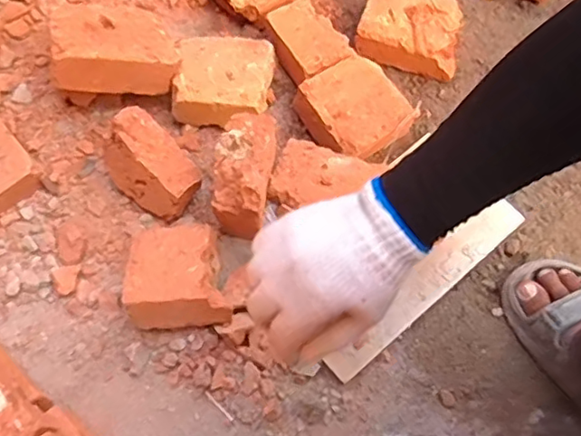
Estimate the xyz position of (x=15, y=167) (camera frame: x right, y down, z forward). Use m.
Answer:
(-0.306, -0.056, 0.665)

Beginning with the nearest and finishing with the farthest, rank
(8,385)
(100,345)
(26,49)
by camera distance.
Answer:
(8,385) → (100,345) → (26,49)

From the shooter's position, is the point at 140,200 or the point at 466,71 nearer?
the point at 140,200

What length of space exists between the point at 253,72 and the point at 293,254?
348 mm

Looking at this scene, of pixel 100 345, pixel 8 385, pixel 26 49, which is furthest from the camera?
pixel 26 49

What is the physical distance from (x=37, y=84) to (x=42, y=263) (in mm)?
246

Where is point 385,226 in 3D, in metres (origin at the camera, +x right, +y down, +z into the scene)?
(0.068, 0.006, 0.425)

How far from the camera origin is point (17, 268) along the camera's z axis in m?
0.66

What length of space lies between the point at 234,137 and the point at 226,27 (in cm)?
26.2

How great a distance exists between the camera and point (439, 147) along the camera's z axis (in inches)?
16.00

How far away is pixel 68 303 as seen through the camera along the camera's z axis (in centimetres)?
63.6

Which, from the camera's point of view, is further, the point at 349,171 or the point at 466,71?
the point at 466,71

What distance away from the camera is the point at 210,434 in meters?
0.60

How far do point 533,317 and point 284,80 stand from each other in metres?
0.40

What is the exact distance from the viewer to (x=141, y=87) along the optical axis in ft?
2.27

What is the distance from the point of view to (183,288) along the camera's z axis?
0.58 meters

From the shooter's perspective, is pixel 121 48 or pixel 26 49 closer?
pixel 121 48

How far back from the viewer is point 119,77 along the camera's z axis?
26.41 inches

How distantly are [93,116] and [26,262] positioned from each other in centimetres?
19.8

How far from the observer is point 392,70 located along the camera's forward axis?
784mm

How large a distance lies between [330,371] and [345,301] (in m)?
0.23

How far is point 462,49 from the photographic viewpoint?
0.80 m

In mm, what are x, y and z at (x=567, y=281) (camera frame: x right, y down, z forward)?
(299, 69, 643)
